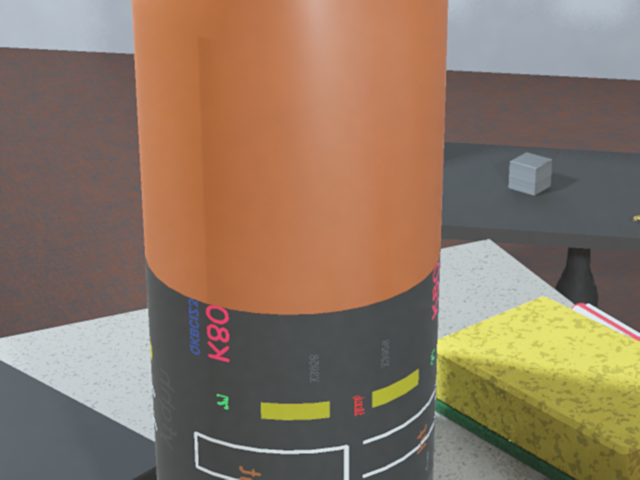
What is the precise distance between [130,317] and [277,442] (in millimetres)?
324

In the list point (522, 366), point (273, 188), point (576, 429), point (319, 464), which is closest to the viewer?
point (273, 188)

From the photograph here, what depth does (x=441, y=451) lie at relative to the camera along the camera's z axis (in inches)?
26.11

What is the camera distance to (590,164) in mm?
2113

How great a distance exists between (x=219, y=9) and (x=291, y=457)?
0.132m

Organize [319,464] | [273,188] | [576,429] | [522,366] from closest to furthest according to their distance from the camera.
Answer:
[273,188]
[319,464]
[576,429]
[522,366]

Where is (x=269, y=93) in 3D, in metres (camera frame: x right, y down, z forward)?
(-0.013, -0.038, 0.414)

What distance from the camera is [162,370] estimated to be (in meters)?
0.474

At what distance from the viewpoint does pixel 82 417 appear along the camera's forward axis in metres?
0.627

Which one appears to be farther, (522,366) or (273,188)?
(522,366)

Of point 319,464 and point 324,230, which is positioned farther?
point 319,464

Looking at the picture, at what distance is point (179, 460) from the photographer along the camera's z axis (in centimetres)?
47.9

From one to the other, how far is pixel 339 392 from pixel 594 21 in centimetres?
300.6

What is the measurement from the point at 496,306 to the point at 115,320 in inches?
7.25

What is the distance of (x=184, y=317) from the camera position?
0.454m

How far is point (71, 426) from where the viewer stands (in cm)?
62.1

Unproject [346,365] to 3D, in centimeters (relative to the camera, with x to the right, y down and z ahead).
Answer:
(0.7, 3.5, 45.0)

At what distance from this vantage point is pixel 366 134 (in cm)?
42.3

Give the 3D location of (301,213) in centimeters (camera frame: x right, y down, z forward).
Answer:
(-0.5, -0.7, 42.8)

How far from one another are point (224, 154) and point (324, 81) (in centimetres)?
3.4

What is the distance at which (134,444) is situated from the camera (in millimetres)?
609

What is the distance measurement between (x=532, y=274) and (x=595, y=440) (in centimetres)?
20.6
